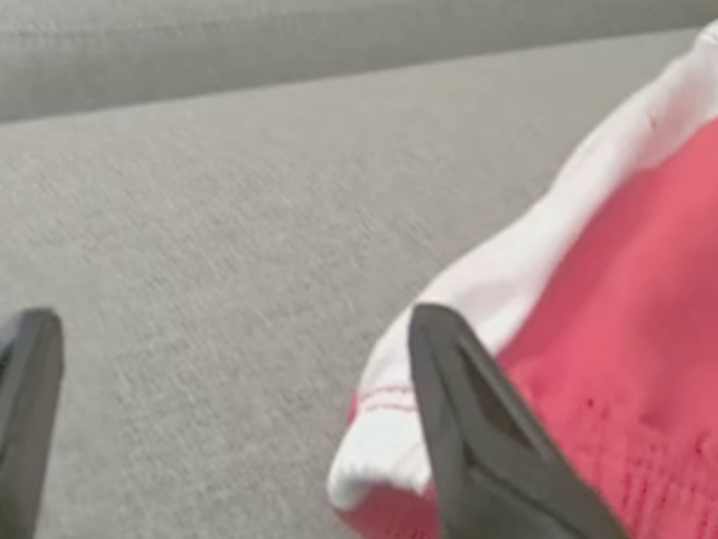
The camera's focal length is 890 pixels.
Compared with the point at (170, 306), is the point at (198, 11) farther from the camera? Yes or no?

yes

Compared with the point at (270, 205), is the point at (257, 140) farther from the camera? Yes or no?

yes

Compared with the point at (550, 9), is the point at (585, 136) farther from the camera? Yes or no?

no

What's the camera depth reading for the point at (163, 360)? A rough figure will do.

7 in

